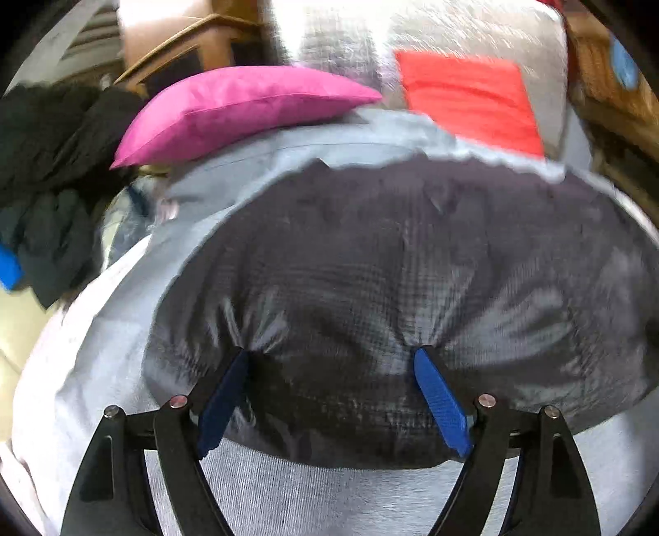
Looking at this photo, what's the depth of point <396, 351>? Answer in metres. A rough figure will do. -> 0.10 metres
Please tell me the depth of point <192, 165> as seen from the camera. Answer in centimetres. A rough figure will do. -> 33 centimetres
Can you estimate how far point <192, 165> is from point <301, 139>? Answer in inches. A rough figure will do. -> 7 inches
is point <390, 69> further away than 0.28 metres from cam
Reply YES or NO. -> YES
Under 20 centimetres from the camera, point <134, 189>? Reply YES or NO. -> NO
